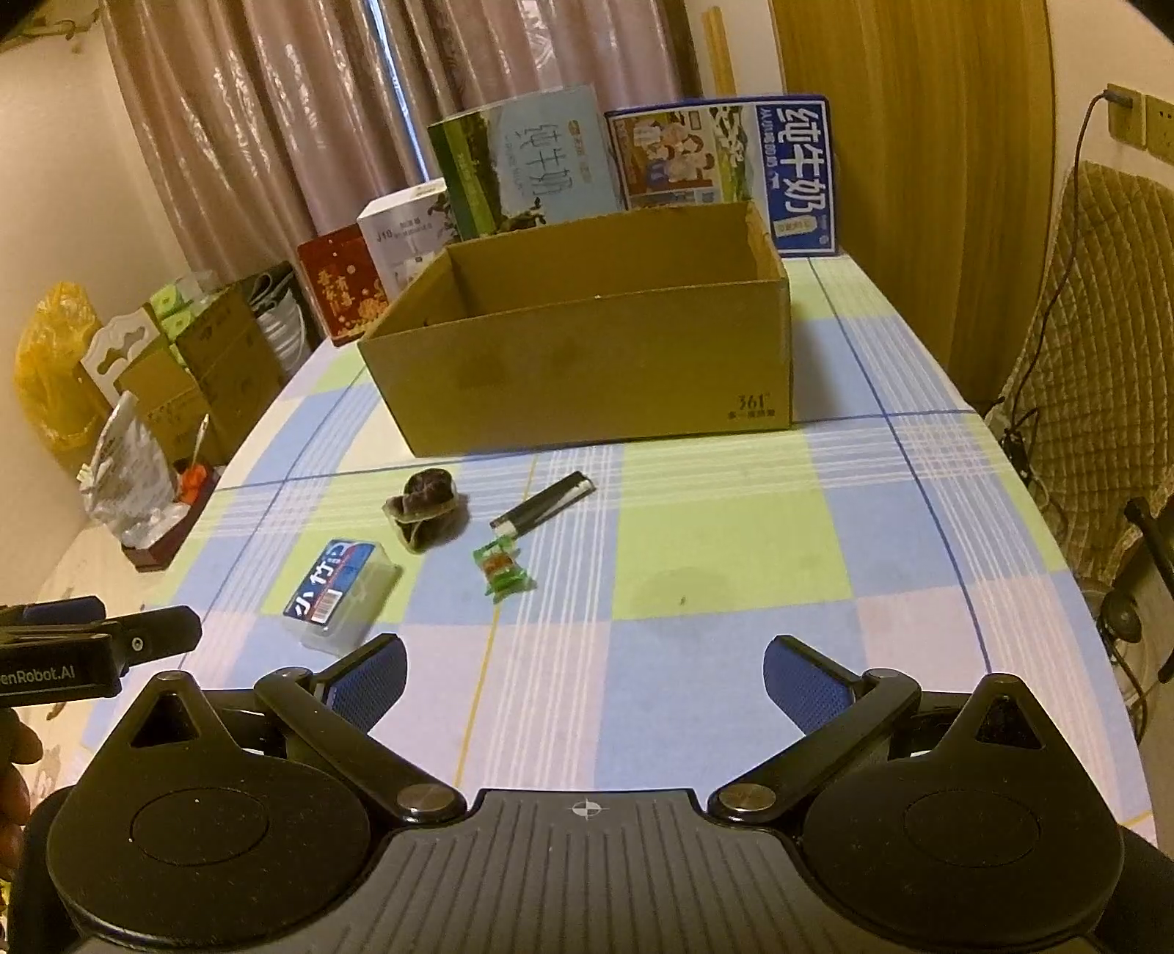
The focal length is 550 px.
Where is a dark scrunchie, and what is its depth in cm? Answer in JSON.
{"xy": [426, 508], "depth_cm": 39.3}
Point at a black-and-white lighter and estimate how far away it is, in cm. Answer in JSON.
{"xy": [544, 501], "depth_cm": 40.6}
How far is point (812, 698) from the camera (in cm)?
9.9
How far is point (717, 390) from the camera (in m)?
0.396
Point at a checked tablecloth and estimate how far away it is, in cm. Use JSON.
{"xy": [734, 558], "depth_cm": 34.0}
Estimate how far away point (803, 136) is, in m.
0.523
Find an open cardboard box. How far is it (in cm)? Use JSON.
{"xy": [588, 368], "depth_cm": 39.7}
